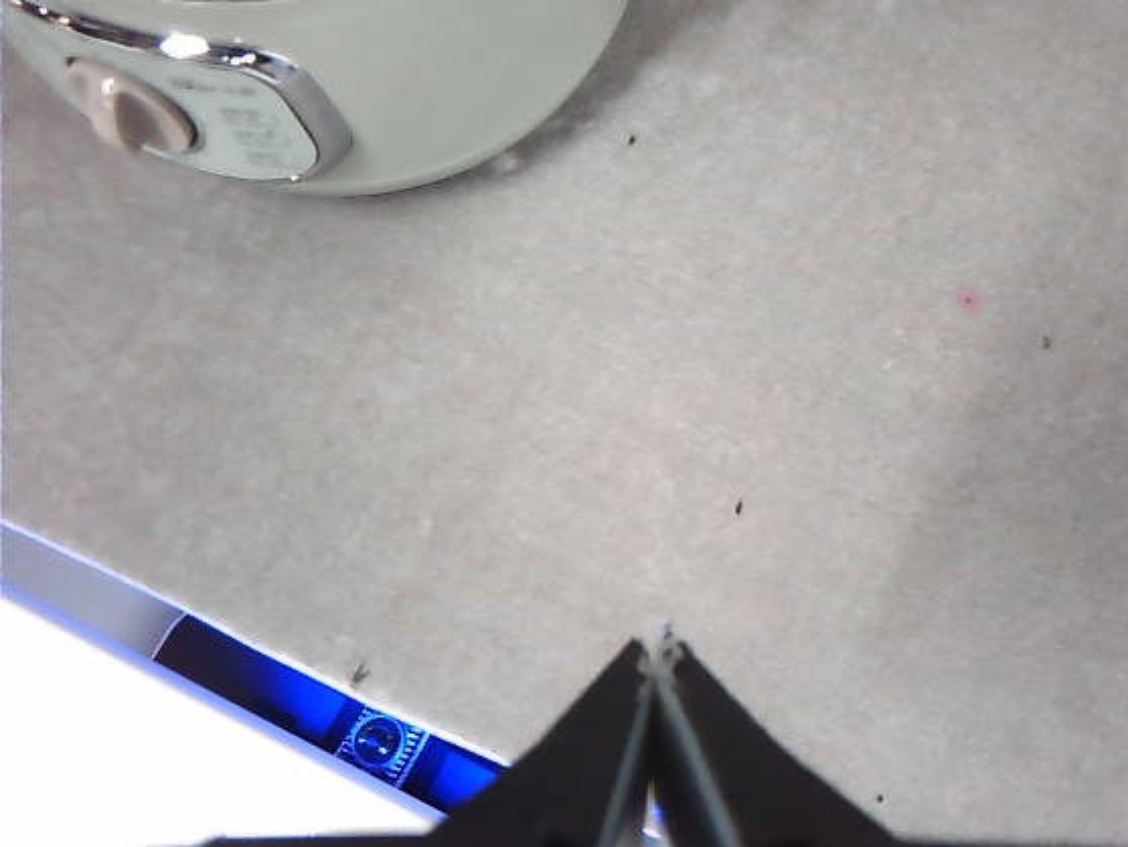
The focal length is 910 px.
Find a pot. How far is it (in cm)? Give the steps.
Position in the image: (408, 84)
Opposite edges: (63, 98), (568, 98)
Size in pixels = 568 - 63 = 505 px
Physical size ≈ 17.8 cm
Depth = focal length × physical size / size in pixels = 910 × 17.8 / 505 = 32.1 cm
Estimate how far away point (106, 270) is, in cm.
38.1
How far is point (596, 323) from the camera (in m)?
0.385
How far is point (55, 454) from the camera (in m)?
0.367
